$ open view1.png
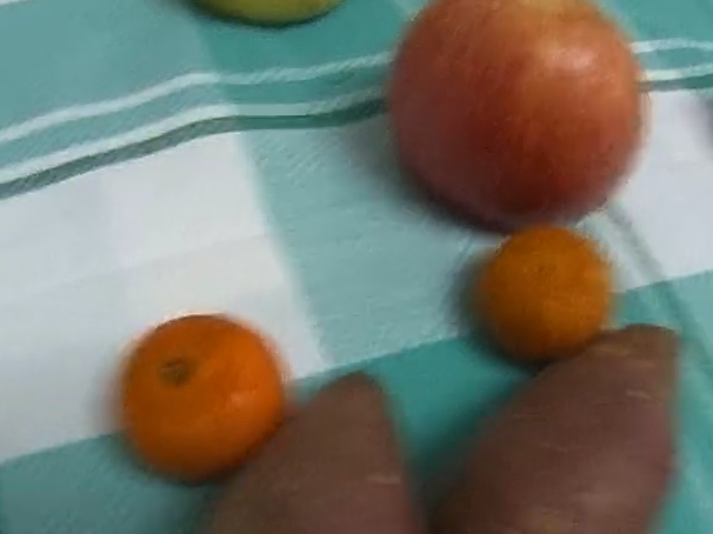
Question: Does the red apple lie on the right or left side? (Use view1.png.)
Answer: right

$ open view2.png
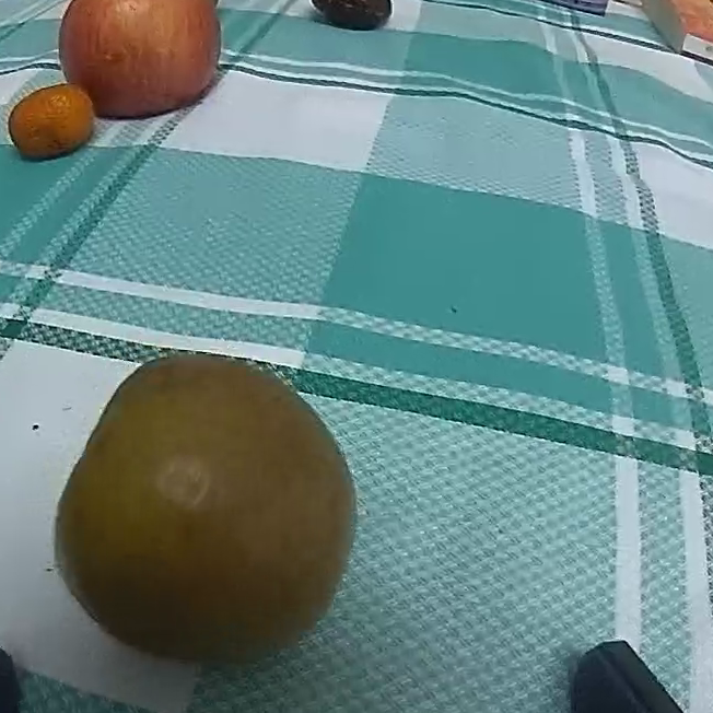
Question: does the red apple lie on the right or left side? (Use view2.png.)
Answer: left

